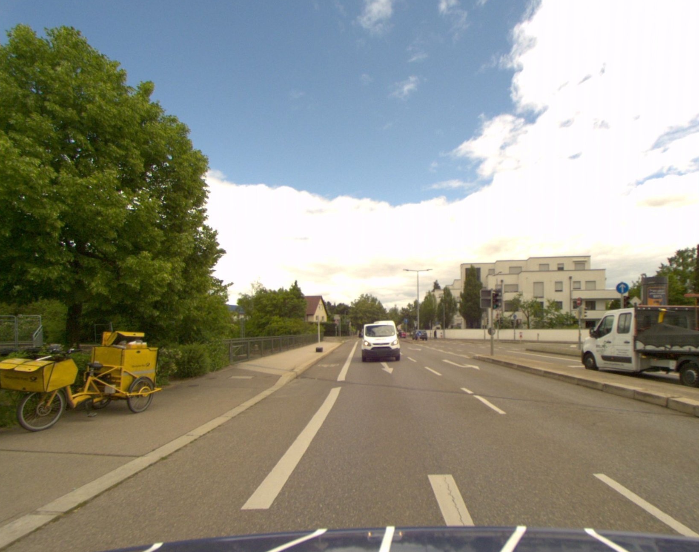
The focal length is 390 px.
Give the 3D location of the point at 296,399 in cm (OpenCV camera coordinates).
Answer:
(-131, 316, 973)

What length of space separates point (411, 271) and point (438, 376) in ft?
103

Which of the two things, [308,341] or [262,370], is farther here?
[308,341]

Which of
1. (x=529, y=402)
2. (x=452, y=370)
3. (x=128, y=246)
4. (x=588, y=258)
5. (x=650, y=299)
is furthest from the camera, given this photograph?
(x=588, y=258)

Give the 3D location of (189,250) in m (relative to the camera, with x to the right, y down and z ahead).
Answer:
(-3.83, -0.55, 10.13)

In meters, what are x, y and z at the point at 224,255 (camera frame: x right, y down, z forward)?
(-4.97, -0.71, 16.69)

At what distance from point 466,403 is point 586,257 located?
56797 millimetres

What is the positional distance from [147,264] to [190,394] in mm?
4118

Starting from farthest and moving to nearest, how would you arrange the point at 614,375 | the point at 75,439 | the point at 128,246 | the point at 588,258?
the point at 588,258 → the point at 614,375 → the point at 128,246 → the point at 75,439

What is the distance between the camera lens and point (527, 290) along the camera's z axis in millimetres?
54577

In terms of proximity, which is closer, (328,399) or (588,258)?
(328,399)

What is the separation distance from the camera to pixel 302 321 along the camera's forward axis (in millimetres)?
59237

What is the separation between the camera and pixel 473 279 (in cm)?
5942

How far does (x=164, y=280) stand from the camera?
9061 mm

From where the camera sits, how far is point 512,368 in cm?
1358

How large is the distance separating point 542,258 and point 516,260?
13.4 ft

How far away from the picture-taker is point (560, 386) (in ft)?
32.2

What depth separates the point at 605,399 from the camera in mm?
7846

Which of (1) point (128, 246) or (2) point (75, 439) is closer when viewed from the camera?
(2) point (75, 439)

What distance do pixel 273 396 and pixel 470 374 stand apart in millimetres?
7060

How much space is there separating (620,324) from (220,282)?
14369mm

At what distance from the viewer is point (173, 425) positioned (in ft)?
23.4

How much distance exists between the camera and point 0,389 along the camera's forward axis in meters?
5.74
